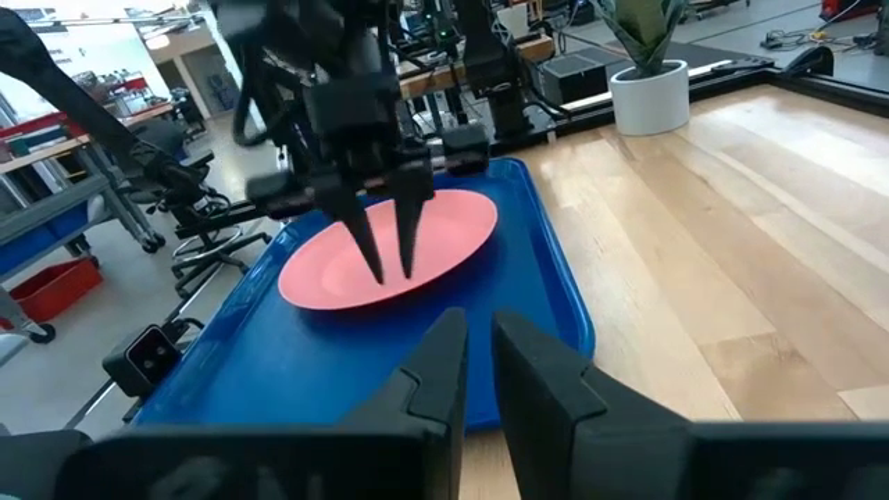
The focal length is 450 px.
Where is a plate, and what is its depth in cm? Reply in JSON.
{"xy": [325, 279], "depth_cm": 50.7}
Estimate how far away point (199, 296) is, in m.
2.946
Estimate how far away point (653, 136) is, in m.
0.600
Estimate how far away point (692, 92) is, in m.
0.669
